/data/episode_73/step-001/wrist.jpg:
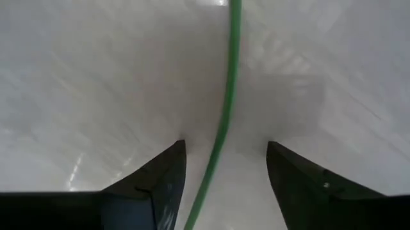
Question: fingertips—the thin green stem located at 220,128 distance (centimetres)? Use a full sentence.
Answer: Measured from the fingertips, the thin green stem located at 220,128 is 1.3 centimeters away.

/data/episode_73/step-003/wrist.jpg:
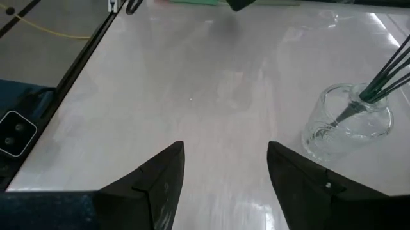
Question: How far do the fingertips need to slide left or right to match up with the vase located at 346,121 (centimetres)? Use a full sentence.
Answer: Taken left-right from the claw, the vase located at 346,121 is located 11.0 centimeters to the right.

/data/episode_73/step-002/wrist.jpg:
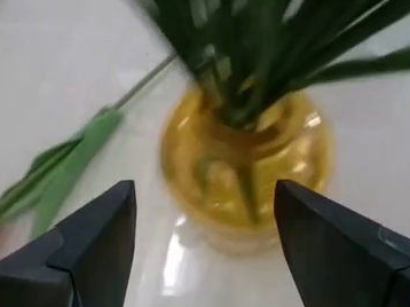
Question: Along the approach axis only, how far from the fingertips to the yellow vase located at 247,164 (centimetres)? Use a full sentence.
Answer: The forward offset of the yellow vase located at 247,164 from the gripper's fingertips along the approach axis is 1.1 centimeters.

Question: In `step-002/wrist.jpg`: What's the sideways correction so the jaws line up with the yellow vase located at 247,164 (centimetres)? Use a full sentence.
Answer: To be in line with the yellow vase located at 247,164, the fingertips should slide 1.4 centimeters to the right.

